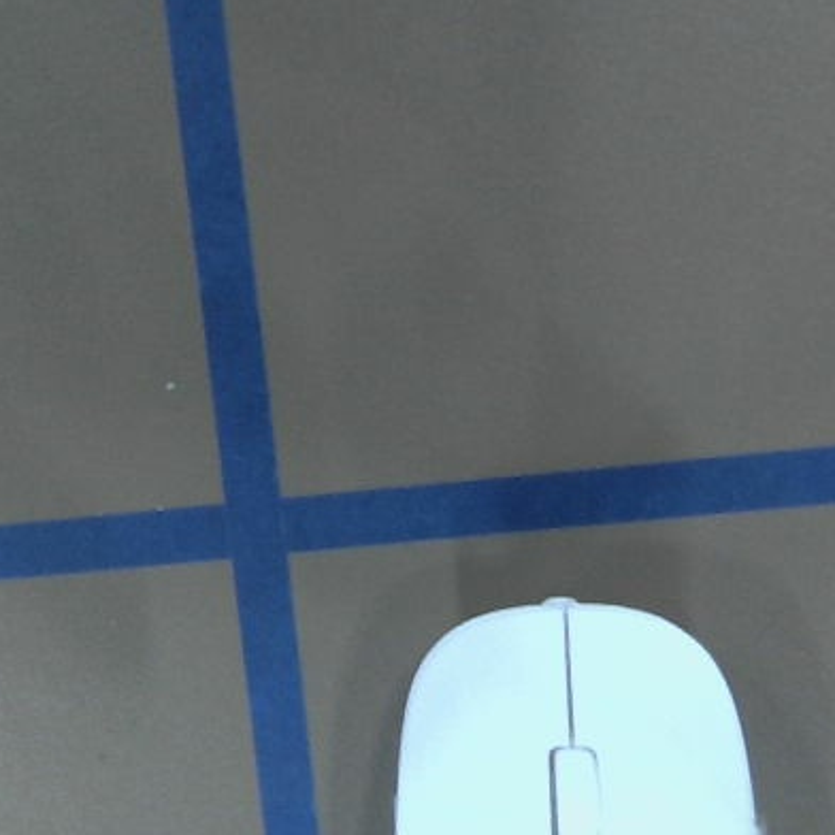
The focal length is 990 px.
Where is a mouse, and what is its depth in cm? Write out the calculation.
Location: (563, 729)
Edge pixels: (405, 716), (740, 716)
Apparent size = 740 - 405 = 335 px
Real size: about 5.2 cm
Distance from the camera = focal length * real size / apparent size = 990 * 5.2 / 335 = 15.4 cm
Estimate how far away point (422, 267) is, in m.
0.169
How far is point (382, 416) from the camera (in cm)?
17.2
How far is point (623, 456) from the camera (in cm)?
17.0
